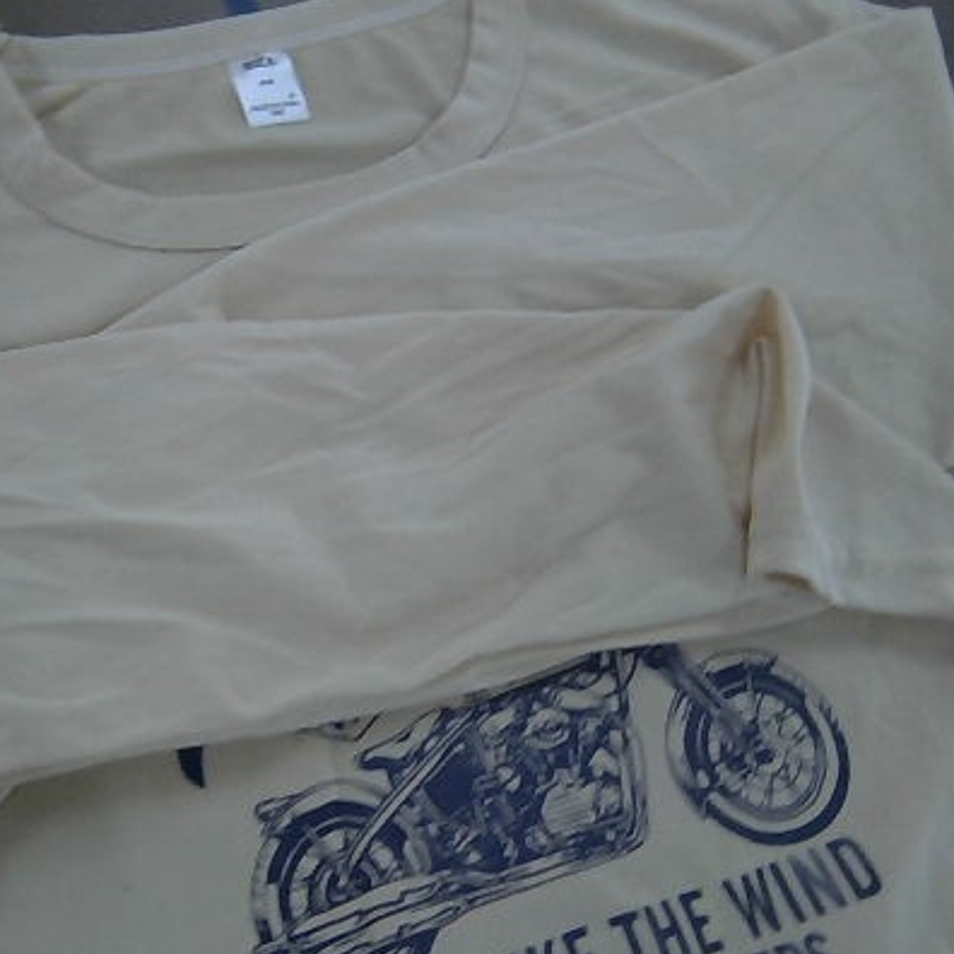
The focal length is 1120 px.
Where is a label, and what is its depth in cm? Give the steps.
Position in the image: (263, 78)
Opposite edges: (238, 101), (297, 81)
Apparent size = √((297 - 238)² + (101 - 81)²) = 62 px
Real size ≈ 2.0 cm
Distance from the camera = focal length × real size / apparent size = 1120 × 2.0 / 62 = 36.1 cm
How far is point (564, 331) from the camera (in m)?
0.34
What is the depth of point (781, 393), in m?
0.33
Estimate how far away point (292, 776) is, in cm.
29.7
